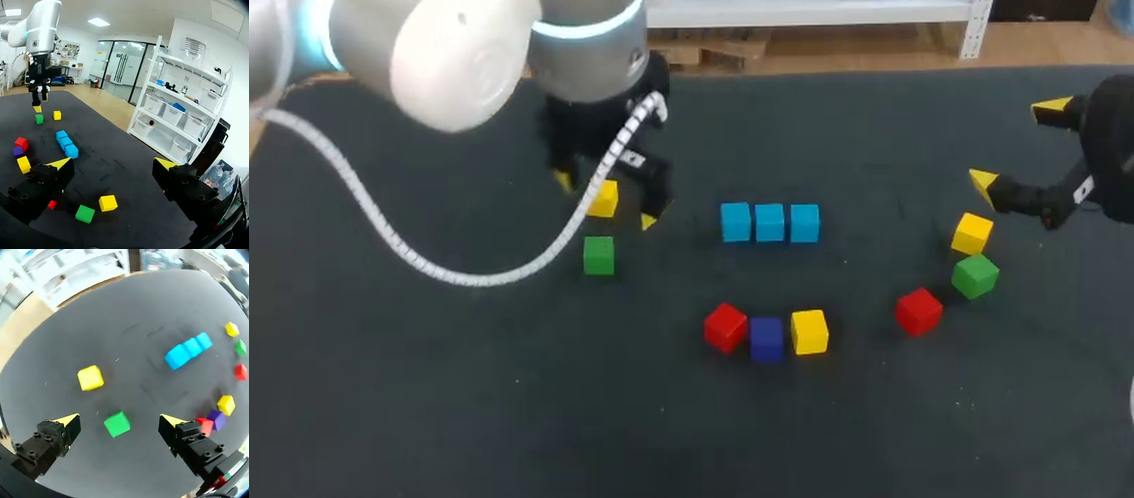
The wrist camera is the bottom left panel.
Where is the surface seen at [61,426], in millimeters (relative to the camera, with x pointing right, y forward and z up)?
(-49, 68, -42)

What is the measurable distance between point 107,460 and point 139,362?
203mm

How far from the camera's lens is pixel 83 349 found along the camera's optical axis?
207 mm

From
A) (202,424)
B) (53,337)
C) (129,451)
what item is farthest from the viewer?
(53,337)

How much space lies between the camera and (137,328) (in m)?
0.209

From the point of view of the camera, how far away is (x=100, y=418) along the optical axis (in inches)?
7.17

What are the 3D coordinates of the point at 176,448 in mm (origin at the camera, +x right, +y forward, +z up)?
(41, 62, -57)

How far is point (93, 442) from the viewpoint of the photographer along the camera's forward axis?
6.84 inches

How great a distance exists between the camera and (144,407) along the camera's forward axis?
182 mm

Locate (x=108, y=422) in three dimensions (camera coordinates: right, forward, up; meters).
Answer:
(-0.024, 0.152, -0.073)

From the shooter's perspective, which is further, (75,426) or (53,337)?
(53,337)

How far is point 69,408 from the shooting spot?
0.188 m

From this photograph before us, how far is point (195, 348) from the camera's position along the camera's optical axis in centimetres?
16.6

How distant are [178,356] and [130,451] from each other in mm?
191

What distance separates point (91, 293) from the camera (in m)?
0.237

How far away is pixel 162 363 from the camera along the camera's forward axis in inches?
7.63

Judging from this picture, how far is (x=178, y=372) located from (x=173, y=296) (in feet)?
0.708

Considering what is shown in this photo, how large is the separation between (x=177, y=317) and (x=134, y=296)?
11.8 cm

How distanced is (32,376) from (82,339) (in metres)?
0.163

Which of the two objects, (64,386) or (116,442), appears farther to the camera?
(64,386)

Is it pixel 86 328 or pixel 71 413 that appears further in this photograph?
pixel 86 328

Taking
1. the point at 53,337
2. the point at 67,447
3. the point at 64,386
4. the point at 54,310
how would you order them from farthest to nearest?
the point at 54,310
the point at 53,337
the point at 64,386
the point at 67,447

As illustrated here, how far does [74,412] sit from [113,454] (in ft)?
0.374
